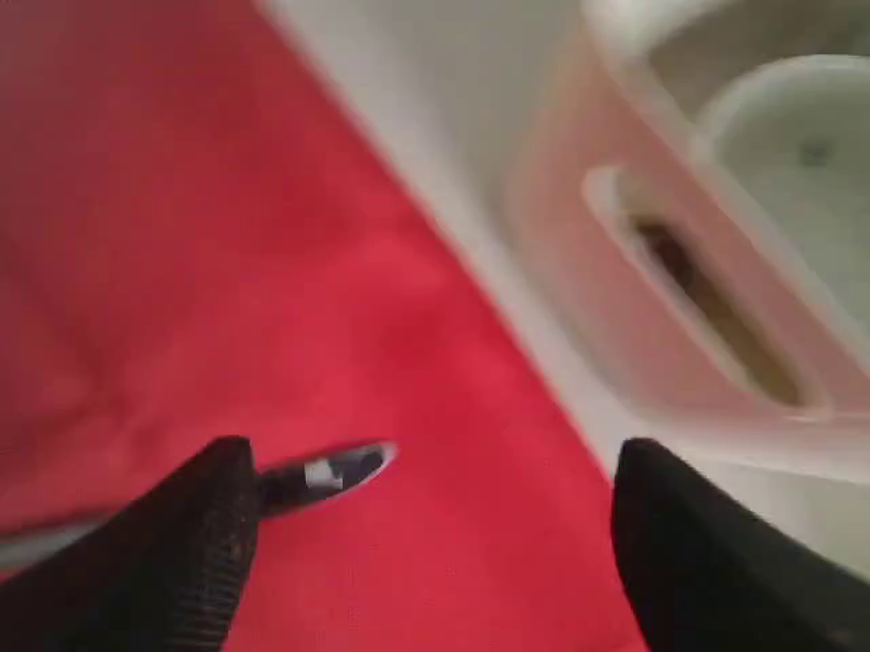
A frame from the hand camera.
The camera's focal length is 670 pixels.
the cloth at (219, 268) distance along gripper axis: 6.0 in.
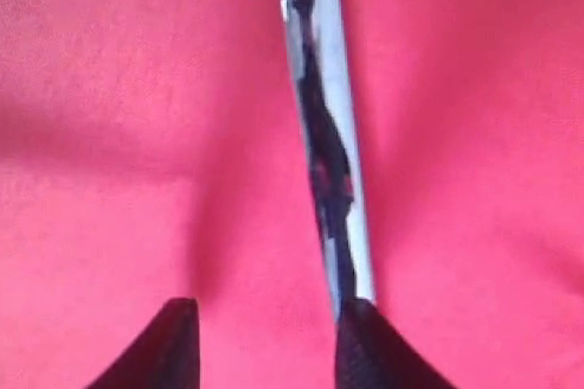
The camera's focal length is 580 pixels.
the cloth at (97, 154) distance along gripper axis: 0.4 in.
